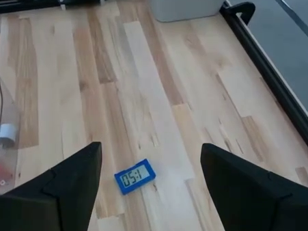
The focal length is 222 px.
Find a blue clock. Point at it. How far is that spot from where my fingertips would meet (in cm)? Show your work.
Where the fingertips would meet: at (152, 152), depth ≈ 10.9 cm
Blue clock: at (136, 176), depth ≈ 36.7 cm
Forward = object depth - fingertip depth = 36.7 - 10.9 = 25.8 cm
Right of the fingertips ≈ -0.2 cm
Down from the fingertips ≈ 8.3 cm
Distance = √(forward² + right² + down²) = √(25.8² + (-0.2)² + 8.3²) = 27.1 cm
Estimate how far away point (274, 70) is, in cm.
48.3
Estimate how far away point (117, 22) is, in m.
0.58
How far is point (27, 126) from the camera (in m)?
0.42
